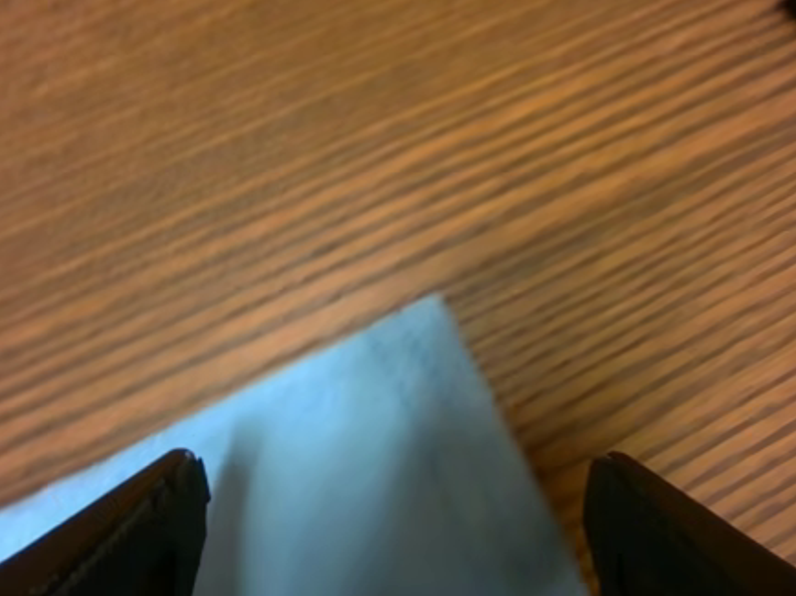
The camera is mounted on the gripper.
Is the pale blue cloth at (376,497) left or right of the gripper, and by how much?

left by 3 mm

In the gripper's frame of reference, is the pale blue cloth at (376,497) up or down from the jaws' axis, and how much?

down by 15 mm

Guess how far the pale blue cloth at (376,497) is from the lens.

about 111 mm

